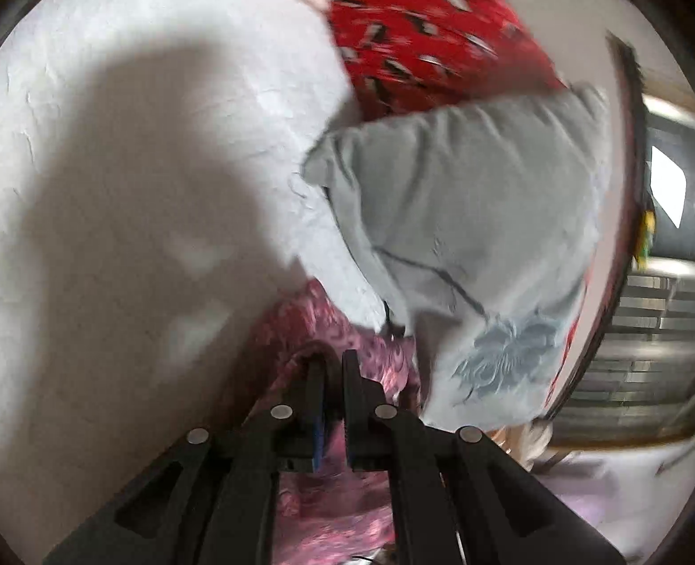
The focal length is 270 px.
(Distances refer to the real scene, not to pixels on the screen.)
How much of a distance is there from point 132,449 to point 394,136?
208 mm

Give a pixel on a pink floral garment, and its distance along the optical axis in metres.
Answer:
(313,325), 0.139 metres

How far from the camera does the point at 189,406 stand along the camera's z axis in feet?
0.322

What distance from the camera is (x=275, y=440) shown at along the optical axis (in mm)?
66

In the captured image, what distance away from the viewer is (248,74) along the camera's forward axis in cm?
10.9

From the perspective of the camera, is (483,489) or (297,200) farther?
(297,200)

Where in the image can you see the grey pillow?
(473, 245)

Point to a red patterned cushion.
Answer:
[429,49]

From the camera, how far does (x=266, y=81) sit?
12.0 cm

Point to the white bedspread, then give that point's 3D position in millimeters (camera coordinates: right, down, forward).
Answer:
(148, 174), at (-76, -42, 80)

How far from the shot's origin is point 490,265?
6.72 inches

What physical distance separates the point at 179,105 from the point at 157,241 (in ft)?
0.199

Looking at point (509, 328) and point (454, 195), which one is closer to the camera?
point (454, 195)

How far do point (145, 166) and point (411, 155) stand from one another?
13.6cm

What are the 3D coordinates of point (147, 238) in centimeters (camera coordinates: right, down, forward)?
(-7.5, -1.7, 8.3)

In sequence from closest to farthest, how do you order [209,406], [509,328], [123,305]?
1. [123,305]
2. [209,406]
3. [509,328]

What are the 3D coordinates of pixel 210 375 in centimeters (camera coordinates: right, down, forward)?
(-6.2, 4.2, 10.8)

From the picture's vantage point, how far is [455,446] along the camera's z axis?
64 mm

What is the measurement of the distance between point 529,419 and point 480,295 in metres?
0.418

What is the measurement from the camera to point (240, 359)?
12.3 centimetres

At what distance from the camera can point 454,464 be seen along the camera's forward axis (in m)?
0.061
